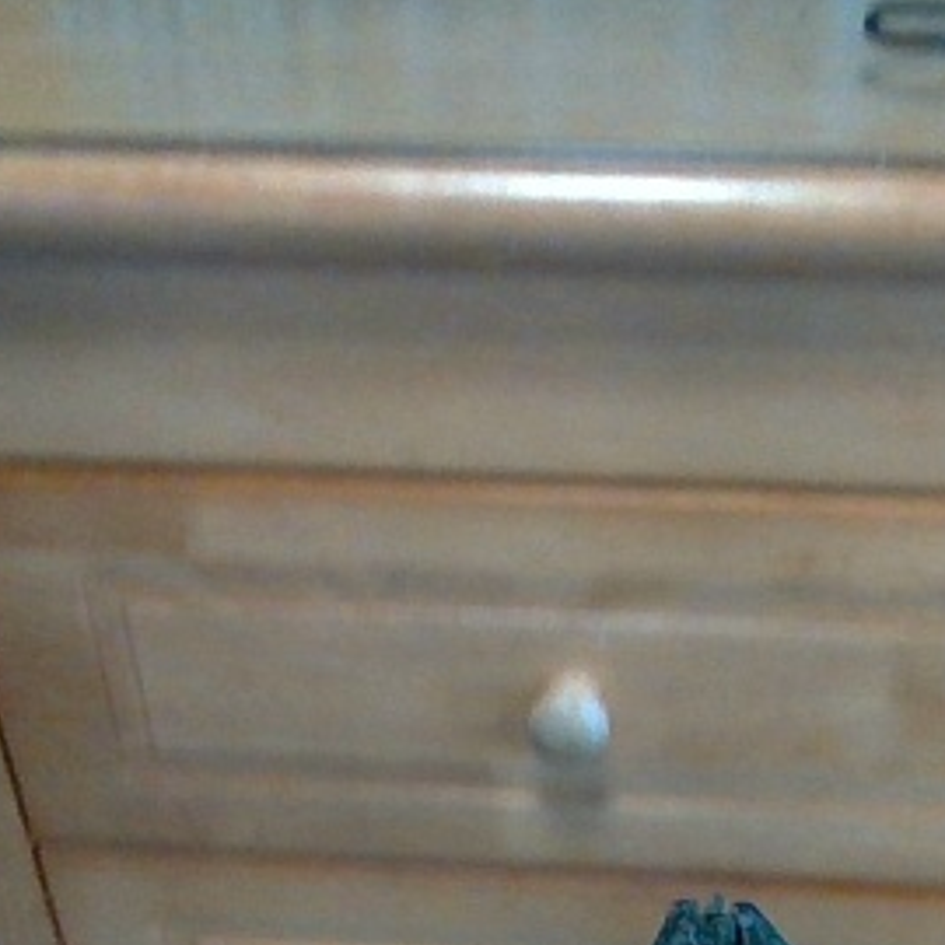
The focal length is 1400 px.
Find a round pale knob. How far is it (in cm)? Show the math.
Pixel: (568, 726)
Opposite edges: (570, 673), (570, 761)
Apparent span = 761 - 673 = 88 px
Actual span ≈ 2.6 cm
Distance from the camera = focal length · actual span / apparent span = 1400 · 2.6 / 88 = 41.4 cm
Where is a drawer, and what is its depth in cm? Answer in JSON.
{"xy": [341, 666], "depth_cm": 43.2}
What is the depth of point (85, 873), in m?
0.494
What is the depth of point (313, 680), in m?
0.437
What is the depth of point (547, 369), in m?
0.372
